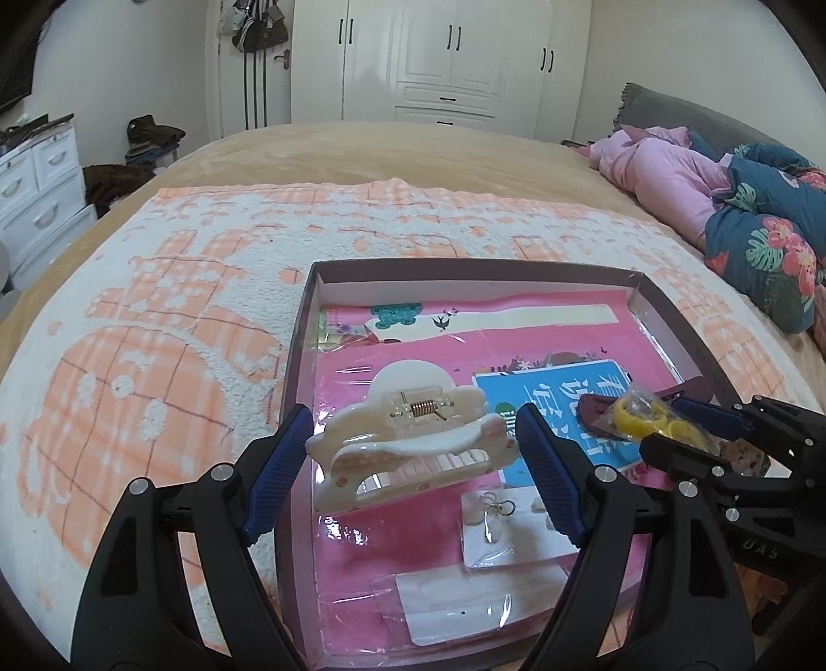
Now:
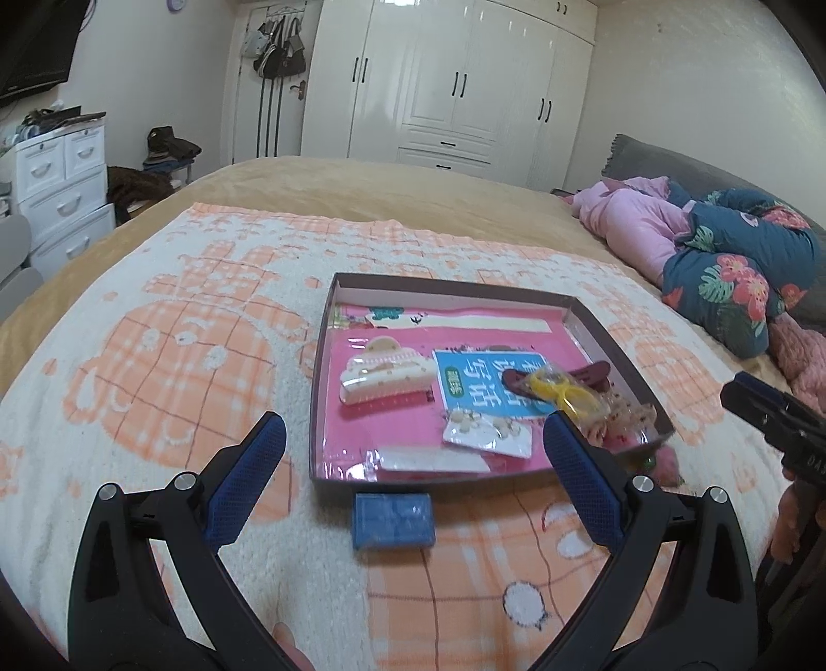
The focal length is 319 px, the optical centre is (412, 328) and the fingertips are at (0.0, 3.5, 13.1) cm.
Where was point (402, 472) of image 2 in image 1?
[446, 644]
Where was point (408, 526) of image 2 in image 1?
out of view
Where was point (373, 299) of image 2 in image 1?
[375, 295]
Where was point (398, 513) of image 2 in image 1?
out of view
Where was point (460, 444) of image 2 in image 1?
[531, 562]
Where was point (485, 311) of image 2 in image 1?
[534, 299]
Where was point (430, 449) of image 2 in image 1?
[487, 590]
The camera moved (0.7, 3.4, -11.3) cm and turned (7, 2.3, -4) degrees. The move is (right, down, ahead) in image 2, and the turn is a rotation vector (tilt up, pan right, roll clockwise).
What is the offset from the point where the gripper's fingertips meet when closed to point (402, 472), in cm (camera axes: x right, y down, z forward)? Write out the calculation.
In image 1: (446, 644)
Lens distortion: too large to triangulate
Estimated depth ≈ 17.2 cm
Right of the camera ≈ -0.6 cm
Down from the camera ≈ 8.4 cm
Offset = (right, down, depth) - fingertips = (-0.6, 8.4, 17.2) - (0.0, 3.5, 13.1) = (-0.6, 4.9, 4.1) cm
Would the fingertips close on that exact spot? no
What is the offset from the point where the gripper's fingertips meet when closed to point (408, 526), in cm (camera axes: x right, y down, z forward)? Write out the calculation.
In image 1: out of view, so can't triangulate
Estimated depth ≈ 14.2 cm
Right of the camera ≈ -0.2 cm
Down from the camera ≈ 10.3 cm
Offset = (right, down, depth) - fingertips = (-0.2, 10.3, 14.2) - (0.0, 3.5, 13.1) = (-0.2, 6.8, 1.1) cm
Would the fingertips close on that exact spot? no
